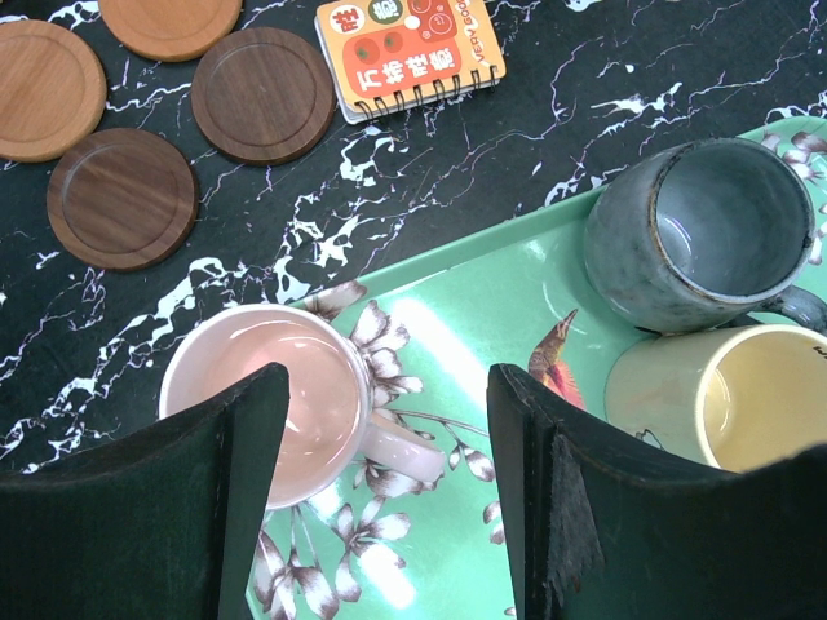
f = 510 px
> Should a person facing the camera turn left to look at the off-white cup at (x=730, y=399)?
(A) yes
(B) no
A
> Would a person facing the camera need to reach to their left to get the grey mug?
(A) yes
(B) no
A
> Which direction should the off-white cup be nudged, right or left, to bring it sideways toward the notebook in the picture?
(A) right
(B) left
B
> To make the grey mug bump the notebook by a sideways shove, should the shove go leftward or rightward, as the camera sees it?
(A) leftward
(B) rightward
A
> Suppose the photo is turned upside down. Does the grey mug end up nearer the top than the off-white cup?
(A) no
(B) yes
A
